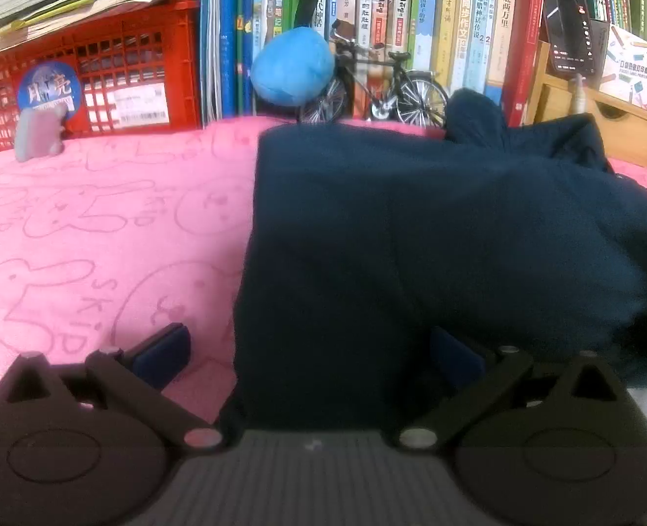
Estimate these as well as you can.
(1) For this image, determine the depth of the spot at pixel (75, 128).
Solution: Around 12 in.
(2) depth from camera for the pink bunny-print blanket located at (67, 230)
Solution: Around 8 in.
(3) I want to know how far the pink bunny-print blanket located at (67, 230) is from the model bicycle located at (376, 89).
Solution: Around 12 in, point to point.
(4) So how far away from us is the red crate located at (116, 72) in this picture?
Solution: The depth is 11 in.
